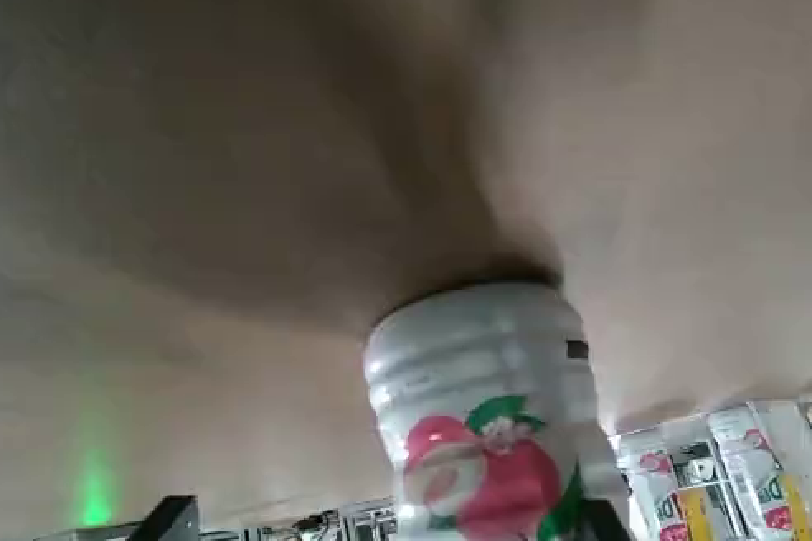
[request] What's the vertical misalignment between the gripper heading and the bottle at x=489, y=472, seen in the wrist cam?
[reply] I'd say 0.4in up.
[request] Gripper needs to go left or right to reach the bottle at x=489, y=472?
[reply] Right, as far as I can tell.
